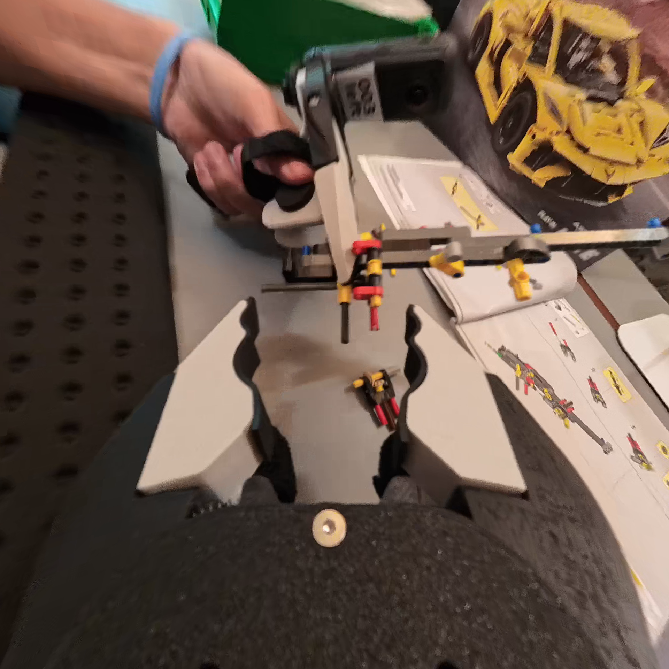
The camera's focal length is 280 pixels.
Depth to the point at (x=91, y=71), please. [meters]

Depth: 0.205m.

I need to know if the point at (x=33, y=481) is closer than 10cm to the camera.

nope

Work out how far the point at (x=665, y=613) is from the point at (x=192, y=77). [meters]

Roughly 0.512m in a straight line.

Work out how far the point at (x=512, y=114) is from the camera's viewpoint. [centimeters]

It's 38.0cm away.

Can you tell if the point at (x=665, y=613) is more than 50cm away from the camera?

nope

